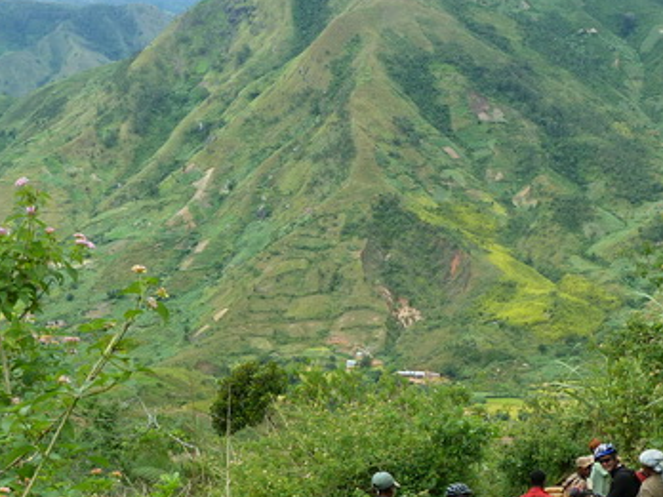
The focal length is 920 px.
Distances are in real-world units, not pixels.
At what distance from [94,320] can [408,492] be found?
861 cm

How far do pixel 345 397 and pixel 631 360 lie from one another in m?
6.70

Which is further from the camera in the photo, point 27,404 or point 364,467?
point 364,467

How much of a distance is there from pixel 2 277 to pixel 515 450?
11318 mm

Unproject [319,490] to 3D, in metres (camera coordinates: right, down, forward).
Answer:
(-0.16, 3.05, 11.44)

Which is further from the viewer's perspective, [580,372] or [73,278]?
[580,372]

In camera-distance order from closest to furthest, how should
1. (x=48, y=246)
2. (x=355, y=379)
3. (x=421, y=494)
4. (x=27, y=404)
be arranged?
(x=27, y=404) < (x=48, y=246) < (x=421, y=494) < (x=355, y=379)

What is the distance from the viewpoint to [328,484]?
37.7 feet

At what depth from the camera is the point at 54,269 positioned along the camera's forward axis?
4.26m

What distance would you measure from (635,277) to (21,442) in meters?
10.5

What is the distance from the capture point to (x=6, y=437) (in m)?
3.60

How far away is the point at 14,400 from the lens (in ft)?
13.3

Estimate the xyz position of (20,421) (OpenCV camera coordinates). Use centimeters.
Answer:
(-117, 66, 349)

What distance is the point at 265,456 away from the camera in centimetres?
1274

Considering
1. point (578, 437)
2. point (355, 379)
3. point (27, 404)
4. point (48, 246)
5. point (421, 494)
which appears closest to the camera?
point (27, 404)

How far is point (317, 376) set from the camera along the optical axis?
723 inches

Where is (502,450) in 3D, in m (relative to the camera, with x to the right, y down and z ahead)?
(2.77, 3.28, 14.65)

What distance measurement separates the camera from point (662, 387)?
10221 mm

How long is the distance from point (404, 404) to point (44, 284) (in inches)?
394

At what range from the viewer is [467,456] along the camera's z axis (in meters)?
12.1

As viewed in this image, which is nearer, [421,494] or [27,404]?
[27,404]

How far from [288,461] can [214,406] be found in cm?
3334

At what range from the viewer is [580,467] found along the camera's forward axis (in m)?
10.3
